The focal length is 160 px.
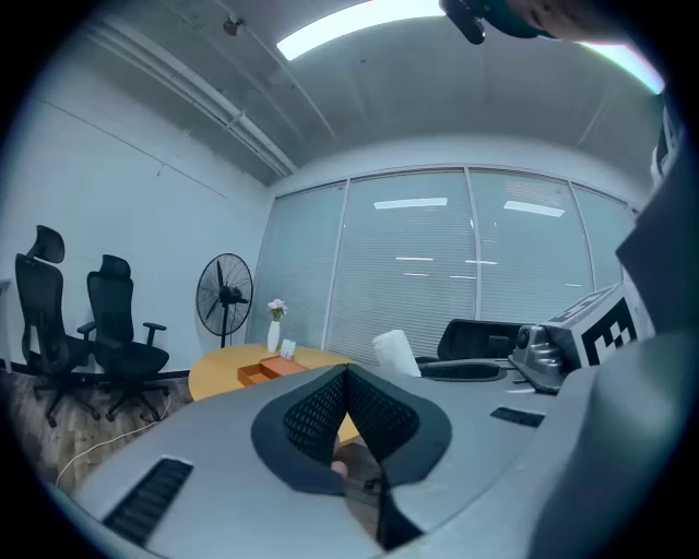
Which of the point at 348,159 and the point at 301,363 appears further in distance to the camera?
the point at 348,159

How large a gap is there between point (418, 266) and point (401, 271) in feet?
0.44

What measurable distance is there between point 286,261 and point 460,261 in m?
1.63

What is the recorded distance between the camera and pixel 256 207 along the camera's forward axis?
2073 millimetres

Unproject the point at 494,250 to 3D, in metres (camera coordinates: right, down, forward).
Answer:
(1.051, -0.208, 0.973)

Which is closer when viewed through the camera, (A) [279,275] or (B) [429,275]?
(B) [429,275]

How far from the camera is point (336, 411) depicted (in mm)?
82

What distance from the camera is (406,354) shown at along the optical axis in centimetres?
12.9

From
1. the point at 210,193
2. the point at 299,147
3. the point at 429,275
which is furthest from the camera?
the point at 299,147

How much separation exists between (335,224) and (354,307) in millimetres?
811

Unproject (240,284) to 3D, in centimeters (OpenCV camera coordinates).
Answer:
(-104.2, 5.2, 141.0)

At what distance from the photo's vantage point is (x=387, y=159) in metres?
1.47

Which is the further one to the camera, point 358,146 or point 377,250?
point 358,146

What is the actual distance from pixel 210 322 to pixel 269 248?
1075 millimetres

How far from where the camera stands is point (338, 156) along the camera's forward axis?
5.766ft

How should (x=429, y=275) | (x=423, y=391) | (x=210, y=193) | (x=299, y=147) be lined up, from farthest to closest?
(x=299, y=147)
(x=210, y=193)
(x=429, y=275)
(x=423, y=391)

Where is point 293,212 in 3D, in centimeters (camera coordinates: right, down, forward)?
(-68.4, -80.4, 185.1)

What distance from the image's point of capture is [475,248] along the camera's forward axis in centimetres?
103.0

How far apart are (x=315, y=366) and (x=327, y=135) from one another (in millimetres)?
2800

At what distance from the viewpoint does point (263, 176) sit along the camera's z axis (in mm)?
2114

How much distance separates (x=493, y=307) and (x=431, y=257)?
0.57 metres

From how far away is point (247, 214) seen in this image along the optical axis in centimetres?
196.5

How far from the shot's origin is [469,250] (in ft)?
3.44
